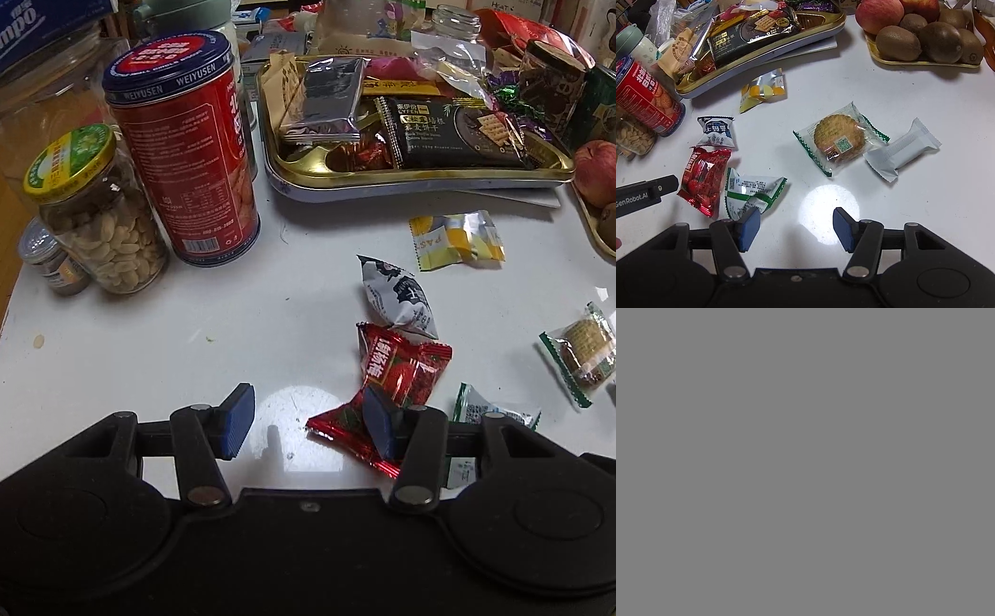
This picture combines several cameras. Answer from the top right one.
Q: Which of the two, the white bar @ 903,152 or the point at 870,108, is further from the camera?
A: The point at 870,108.
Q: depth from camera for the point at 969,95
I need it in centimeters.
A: 21.6 cm.
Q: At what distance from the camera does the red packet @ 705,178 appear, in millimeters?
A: 226 mm.
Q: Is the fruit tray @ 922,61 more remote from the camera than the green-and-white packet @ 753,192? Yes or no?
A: Yes.
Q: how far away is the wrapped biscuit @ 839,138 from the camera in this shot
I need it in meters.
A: 0.213 m.
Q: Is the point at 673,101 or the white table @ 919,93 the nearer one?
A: The white table @ 919,93.
